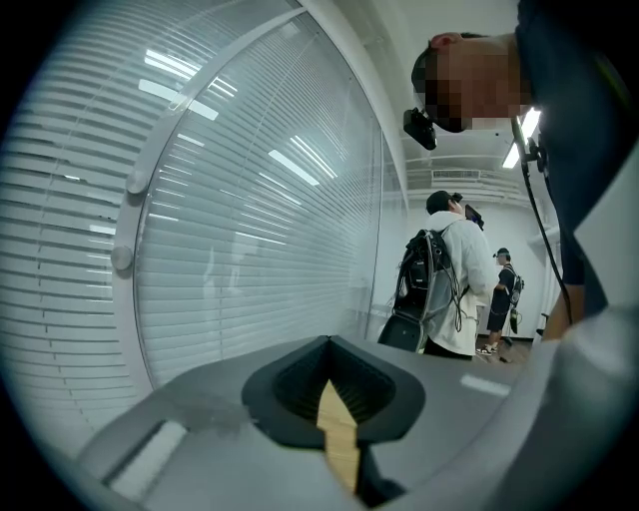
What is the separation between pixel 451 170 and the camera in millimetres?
1916

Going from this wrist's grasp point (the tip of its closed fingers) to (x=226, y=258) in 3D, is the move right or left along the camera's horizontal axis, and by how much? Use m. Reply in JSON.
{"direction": "left", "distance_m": 0.199}

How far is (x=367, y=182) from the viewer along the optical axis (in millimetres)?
856

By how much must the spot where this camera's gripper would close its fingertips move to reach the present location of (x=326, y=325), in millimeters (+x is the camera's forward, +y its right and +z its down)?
(497, 7, 230)

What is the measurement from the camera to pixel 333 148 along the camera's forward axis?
53.8 cm

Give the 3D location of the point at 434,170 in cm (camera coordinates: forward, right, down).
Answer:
(207.8, 198.2, -159.0)

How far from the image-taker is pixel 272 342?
1.228 feet

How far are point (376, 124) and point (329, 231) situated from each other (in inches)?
48.04

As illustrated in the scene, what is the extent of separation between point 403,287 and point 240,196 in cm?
85.3

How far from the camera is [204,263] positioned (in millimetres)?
230

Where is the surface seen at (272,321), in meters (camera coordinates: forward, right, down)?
(0.371, -0.136, 0.167)

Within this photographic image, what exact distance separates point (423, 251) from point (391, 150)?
4.638ft

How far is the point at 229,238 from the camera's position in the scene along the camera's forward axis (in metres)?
0.27

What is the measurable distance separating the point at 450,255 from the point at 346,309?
577 mm

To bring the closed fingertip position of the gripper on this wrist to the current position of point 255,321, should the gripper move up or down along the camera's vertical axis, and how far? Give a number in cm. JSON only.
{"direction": "down", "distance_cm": 9.8}

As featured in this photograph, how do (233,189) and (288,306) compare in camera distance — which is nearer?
(233,189)

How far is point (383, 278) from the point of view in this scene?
1.25 meters

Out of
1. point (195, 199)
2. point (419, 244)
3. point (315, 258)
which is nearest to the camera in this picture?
point (195, 199)

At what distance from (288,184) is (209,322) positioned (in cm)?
37.7

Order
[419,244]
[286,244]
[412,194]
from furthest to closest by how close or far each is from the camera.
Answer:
1. [412,194]
2. [419,244]
3. [286,244]

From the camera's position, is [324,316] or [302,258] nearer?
[302,258]

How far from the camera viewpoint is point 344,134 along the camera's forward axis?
0.60 m

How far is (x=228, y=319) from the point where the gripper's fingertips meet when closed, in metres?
0.27

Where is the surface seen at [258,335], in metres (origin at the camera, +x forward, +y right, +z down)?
(0.336, -0.164, 0.193)

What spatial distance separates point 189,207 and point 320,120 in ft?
1.82

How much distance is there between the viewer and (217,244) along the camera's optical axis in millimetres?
247

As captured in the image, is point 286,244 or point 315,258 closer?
point 286,244
